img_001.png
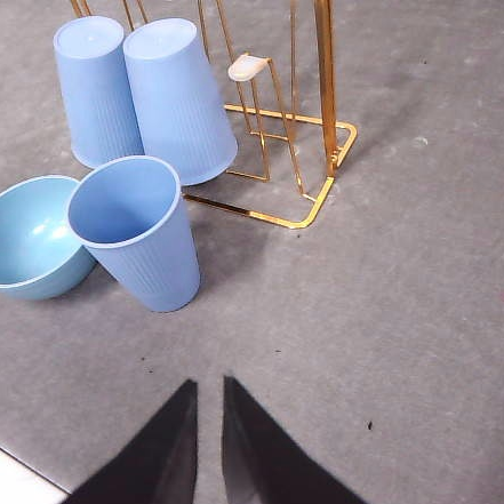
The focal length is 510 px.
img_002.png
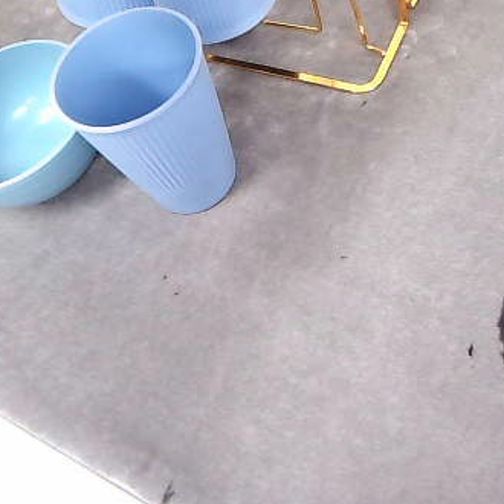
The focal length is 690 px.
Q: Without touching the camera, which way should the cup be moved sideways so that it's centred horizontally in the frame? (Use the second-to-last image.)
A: Right.
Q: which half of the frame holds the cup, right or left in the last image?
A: Left.
